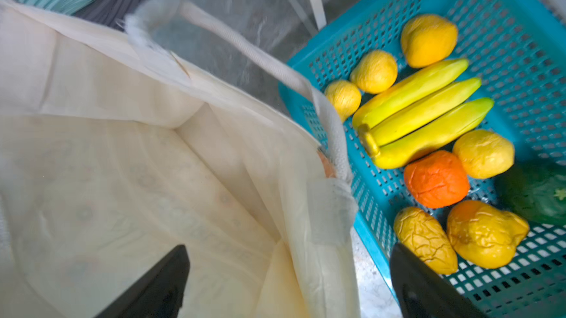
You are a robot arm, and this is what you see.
Measure the sideways offset of the yellow round fruit at pixel (485, 152) from the jaws. Give it in centimetres. Positive means right. Answer: 23.0
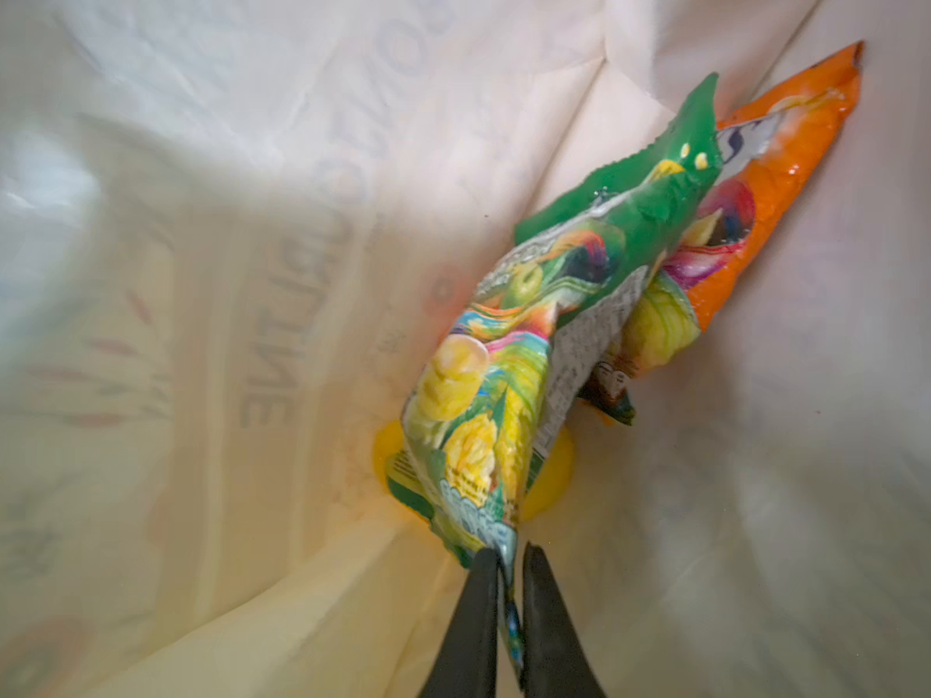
Measure the sideways offset of the green glossy candy packet at pixel (547, 311) from the jaws. Give it in centimetres. Count right as positive. Answer: 1.3
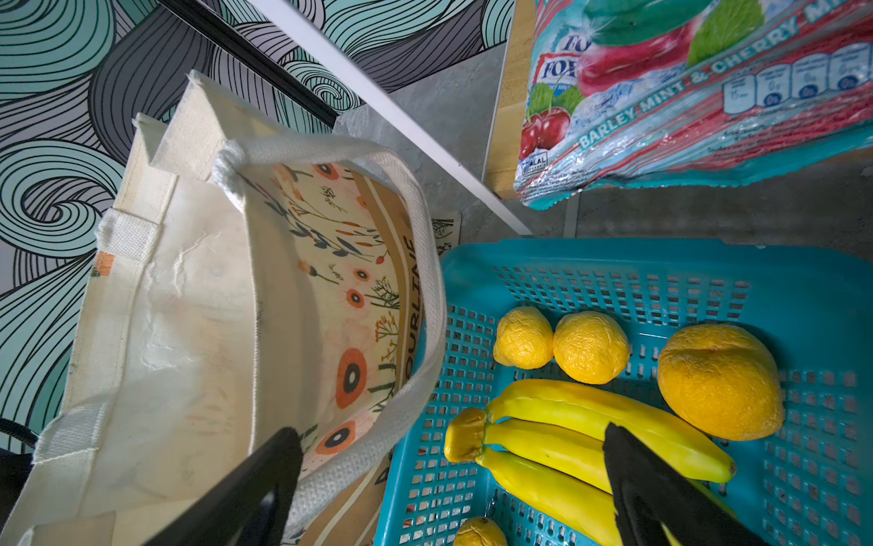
Measure the sideways offset of the teal basket at pixel (798, 294) from the jaws. Give it in centimetres. Positive means right. Answer: 18.0
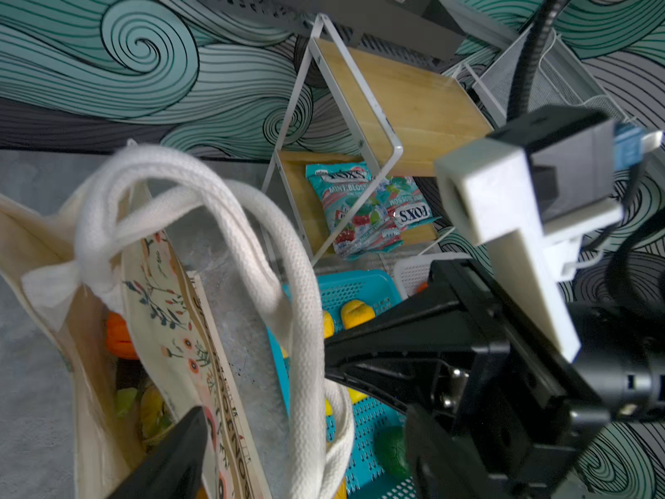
Measure the sideways offset of the round yellow fruit at pixel (358, 312) from the jaws. Give it in centimetres. Positive means right. Answer: 10.2
